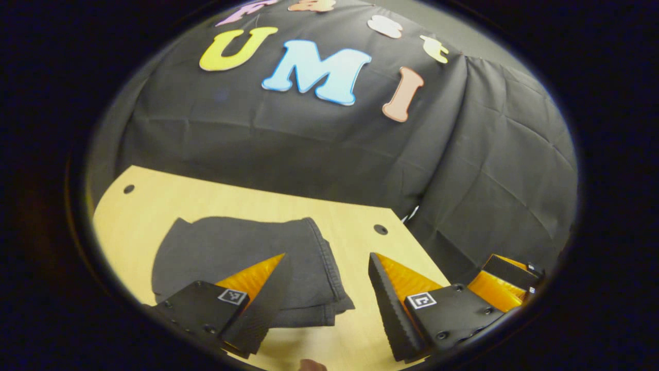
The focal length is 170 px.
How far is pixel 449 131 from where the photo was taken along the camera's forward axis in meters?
0.513

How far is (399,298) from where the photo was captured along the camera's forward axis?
6.8cm

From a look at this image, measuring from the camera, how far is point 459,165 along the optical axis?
1.558 feet

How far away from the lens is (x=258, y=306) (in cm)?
6.3

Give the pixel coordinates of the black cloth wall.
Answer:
(309, 149)

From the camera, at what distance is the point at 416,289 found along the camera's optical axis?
7.3 centimetres

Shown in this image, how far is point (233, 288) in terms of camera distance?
0.236ft

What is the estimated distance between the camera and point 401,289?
0.077m

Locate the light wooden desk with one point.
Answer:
[355, 335]

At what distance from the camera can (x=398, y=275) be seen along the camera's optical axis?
0.096 m

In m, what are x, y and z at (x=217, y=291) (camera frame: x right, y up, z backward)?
(-0.060, -0.063, -0.056)
